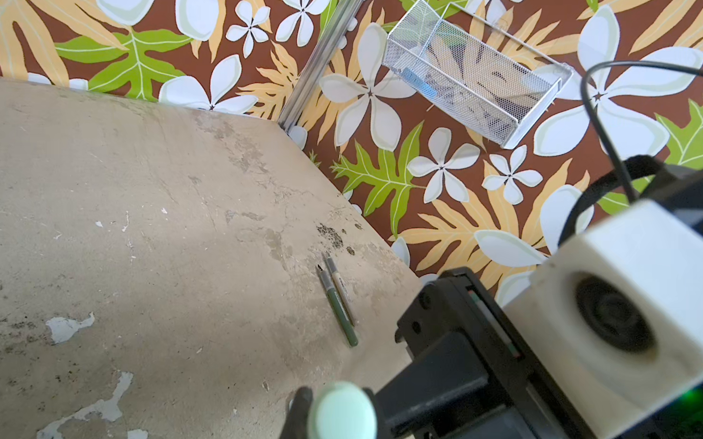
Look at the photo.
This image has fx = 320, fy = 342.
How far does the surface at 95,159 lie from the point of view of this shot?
Approximately 36.0 cm.

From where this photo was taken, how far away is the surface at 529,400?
Close to 11.5 cm.

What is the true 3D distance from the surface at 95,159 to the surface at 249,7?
Around 37.7 cm.

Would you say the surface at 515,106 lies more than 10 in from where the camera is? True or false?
True

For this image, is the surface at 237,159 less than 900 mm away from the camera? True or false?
True

